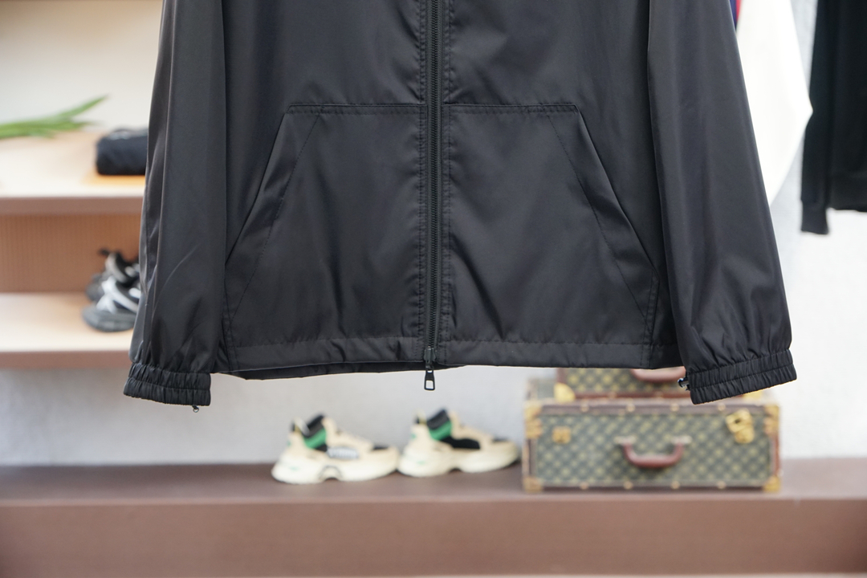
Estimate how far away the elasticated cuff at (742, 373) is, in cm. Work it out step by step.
Edge pixels: (690, 389), (793, 365)
True size ~ 11.8 cm
Size in pixels = sqrt((793 - 690)**2 + (389 - 365)**2) = 106 px
Focal length ~ 1880 px
Depth = focal length * true size / size in pixels = 1880 * 11.8 / 106 = 209.3 cm
